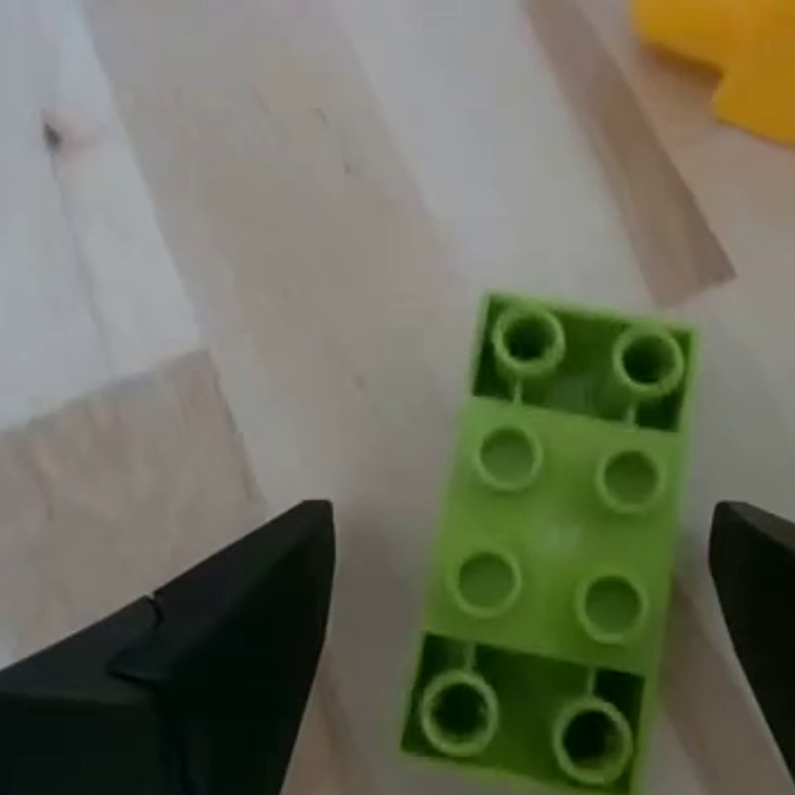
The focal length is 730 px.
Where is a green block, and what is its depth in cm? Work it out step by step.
Pixel: (537, 674)
Endpoints: (442, 524), (673, 567)
Span in pixels = sqrt((673 - 442)^2 + (567 - 524)^2) = 235 px
Physical span: about 2.9 cm
Depth = focal length * physical span / span in pixels = 730 * 2.9 / 235 = 9.0 cm
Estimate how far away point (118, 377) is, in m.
0.123
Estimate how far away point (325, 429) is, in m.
0.121
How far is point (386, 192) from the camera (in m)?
0.130
